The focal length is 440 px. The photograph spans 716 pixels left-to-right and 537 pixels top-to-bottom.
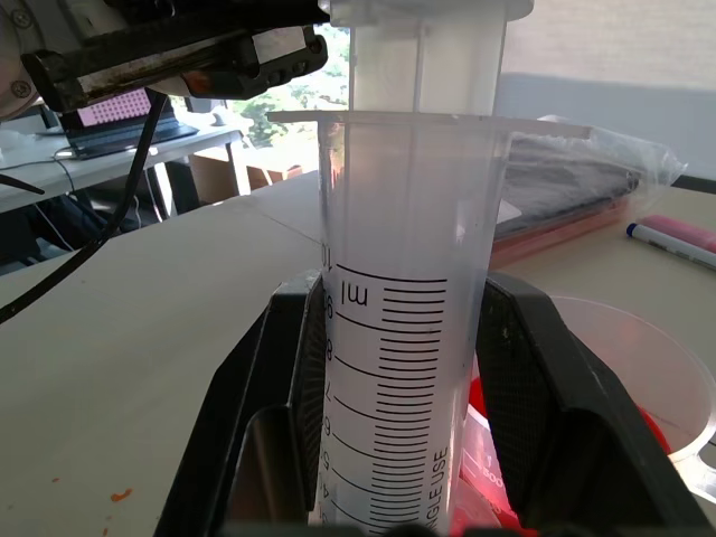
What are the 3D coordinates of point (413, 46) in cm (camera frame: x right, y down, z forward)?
(1.0, -3.6, 7.1)

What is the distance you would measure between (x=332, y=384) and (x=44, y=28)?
14.3 centimetres

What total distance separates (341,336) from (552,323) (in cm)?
3.9

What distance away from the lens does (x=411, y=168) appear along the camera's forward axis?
0.07 meters

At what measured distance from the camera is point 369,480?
9.6cm

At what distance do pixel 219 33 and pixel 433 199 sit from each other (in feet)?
0.21

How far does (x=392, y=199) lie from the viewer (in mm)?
76

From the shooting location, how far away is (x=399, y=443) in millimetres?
92

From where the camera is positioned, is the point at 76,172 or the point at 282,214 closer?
the point at 282,214

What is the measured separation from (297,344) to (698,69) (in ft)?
2.73

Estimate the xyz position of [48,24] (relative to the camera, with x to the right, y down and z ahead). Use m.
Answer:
(-0.095, -0.076, 0.135)

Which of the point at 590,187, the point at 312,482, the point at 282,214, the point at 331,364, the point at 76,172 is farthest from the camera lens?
the point at 76,172

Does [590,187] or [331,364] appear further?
[590,187]

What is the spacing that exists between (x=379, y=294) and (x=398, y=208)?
0.65 inches

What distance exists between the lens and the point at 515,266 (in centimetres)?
44.7

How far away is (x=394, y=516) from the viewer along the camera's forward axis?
0.318 ft

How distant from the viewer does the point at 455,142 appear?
0.07 meters

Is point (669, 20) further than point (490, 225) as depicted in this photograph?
Yes

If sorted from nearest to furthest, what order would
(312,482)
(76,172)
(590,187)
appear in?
1. (312,482)
2. (590,187)
3. (76,172)

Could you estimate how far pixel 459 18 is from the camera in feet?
0.23

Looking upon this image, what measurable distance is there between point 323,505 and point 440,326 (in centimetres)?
5.6

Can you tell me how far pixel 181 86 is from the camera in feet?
0.40

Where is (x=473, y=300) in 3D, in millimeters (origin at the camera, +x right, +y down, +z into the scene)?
(23, 6, 85)
